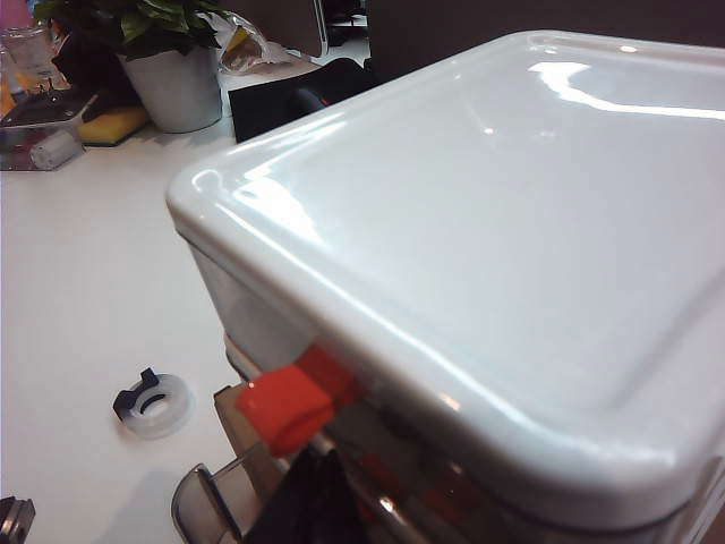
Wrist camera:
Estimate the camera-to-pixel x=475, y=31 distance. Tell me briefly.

Close to 65.0 cm.

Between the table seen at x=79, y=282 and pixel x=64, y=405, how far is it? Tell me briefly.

It's about 18.0 cm.

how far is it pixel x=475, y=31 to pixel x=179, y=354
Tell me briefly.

I get 51.8 cm.

